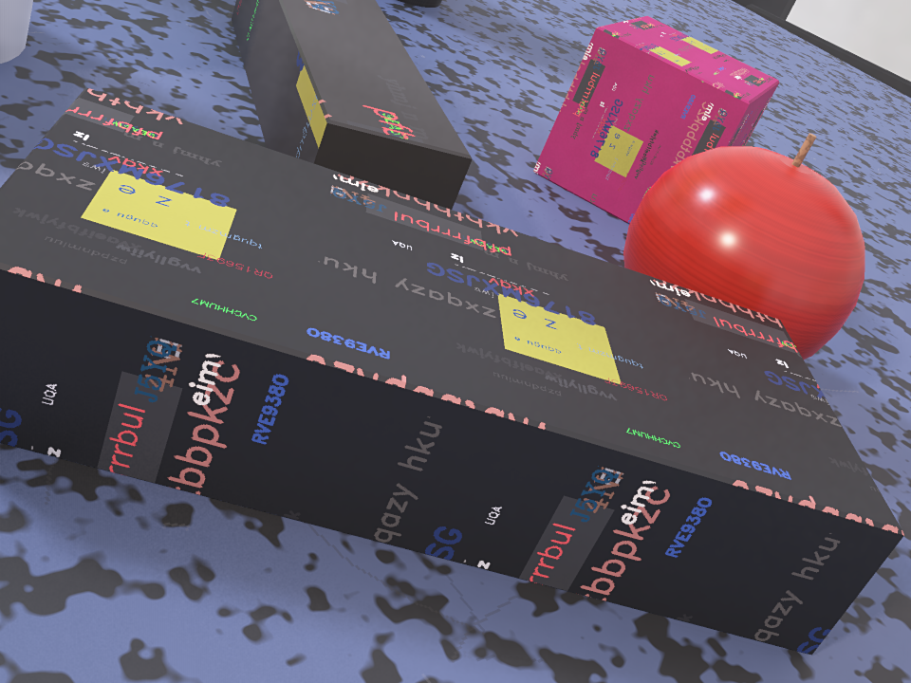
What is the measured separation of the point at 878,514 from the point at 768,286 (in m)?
0.096

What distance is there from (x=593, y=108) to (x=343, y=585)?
0.267m

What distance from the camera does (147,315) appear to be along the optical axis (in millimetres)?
186

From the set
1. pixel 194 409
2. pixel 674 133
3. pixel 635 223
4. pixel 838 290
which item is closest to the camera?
pixel 194 409

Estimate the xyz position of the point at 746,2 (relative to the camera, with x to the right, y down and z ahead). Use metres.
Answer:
(0.883, -1.030, 3.225)

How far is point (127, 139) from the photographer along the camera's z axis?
23.8 cm

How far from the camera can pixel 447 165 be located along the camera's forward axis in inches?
12.29

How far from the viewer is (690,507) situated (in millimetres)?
213

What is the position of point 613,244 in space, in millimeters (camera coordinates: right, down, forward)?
(60, -37, 404)

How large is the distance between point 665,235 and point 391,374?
0.470 feet

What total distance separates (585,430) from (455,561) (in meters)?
0.040

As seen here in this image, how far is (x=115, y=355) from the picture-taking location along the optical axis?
190mm

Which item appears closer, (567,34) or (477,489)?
(477,489)

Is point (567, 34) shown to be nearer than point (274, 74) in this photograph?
No

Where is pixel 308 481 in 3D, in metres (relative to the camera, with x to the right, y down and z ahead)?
(-0.029, 0.027, 0.207)

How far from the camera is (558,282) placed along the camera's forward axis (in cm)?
25.9

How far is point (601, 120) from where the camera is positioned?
419 mm

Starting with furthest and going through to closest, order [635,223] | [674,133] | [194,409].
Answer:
[674,133] → [635,223] → [194,409]

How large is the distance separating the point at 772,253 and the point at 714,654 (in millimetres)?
123

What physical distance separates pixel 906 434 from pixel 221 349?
25.6 centimetres

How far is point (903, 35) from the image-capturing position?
15.320ft

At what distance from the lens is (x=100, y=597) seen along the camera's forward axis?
179 mm
